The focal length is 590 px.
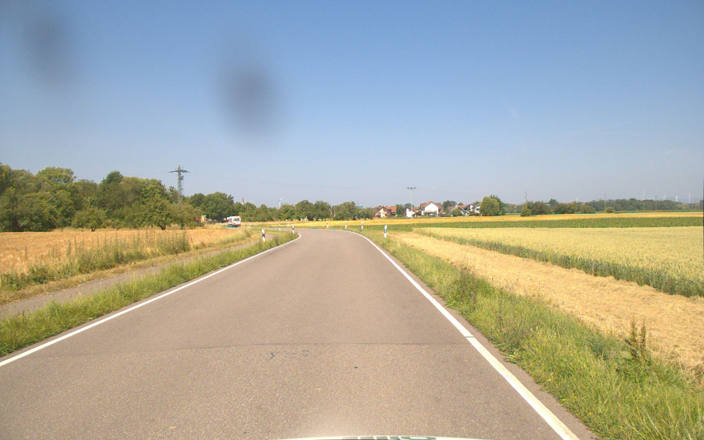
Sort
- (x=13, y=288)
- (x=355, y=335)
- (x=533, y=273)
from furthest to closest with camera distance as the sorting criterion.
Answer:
(x=533, y=273) > (x=13, y=288) > (x=355, y=335)

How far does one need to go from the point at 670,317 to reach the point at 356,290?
6226 mm

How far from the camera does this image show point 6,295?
14.9 m

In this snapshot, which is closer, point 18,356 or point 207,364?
point 207,364

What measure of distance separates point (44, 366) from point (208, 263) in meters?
12.5

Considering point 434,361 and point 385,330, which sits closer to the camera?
point 434,361

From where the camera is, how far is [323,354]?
21.8ft

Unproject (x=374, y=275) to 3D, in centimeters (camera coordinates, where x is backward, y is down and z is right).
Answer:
(-1577, 151, 44)

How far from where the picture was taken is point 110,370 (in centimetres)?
621

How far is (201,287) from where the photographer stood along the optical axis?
1409 centimetres

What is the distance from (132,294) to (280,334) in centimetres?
568

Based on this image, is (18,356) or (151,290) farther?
(151,290)

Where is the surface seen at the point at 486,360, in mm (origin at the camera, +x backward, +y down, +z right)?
(-6464, 1500, 1404)

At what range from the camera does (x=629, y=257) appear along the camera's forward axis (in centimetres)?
1906

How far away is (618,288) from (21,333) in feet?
46.5

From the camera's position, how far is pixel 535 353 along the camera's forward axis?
20.8 ft

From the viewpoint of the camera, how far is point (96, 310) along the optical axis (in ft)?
33.5

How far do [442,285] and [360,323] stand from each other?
3.83 meters

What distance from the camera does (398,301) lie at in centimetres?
1078

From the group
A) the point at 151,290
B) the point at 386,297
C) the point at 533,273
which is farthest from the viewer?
the point at 533,273

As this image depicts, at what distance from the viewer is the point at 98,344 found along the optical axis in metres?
7.73

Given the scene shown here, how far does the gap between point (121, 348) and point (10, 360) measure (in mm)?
1208

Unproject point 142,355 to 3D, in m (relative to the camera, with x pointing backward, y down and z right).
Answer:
(-6.91, 1.55, -2.51)
